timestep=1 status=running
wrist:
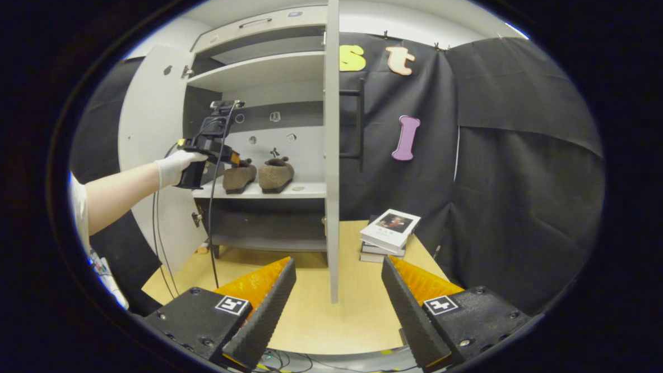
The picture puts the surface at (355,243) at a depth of 28.8 inches.
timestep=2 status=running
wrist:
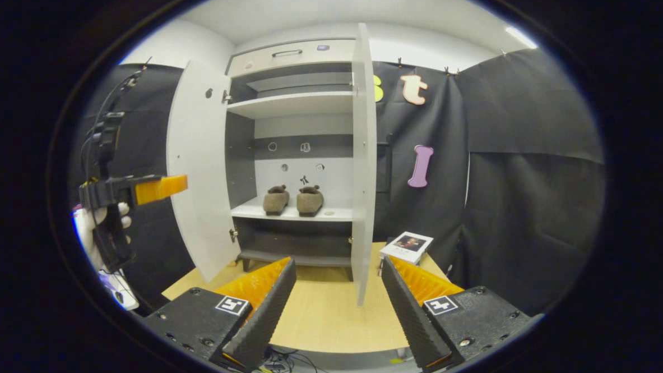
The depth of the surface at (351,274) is 26.0 inches.
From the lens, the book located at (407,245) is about 29.2 inches away.
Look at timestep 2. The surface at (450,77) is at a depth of 32.6 inches.
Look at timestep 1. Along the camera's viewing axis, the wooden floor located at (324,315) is 14.7 inches out.
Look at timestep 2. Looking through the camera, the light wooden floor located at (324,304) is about 19.4 inches away.
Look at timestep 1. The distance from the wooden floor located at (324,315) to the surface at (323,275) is 7.1 inches.
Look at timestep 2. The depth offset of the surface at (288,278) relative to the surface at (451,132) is -31.3 inches.
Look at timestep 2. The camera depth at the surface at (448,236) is 40.8 inches.
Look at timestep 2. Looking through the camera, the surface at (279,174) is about 33.2 inches away.
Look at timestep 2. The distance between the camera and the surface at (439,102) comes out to 35.3 inches.
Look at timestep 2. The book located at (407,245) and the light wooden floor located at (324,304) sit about 18.8 inches from each other.
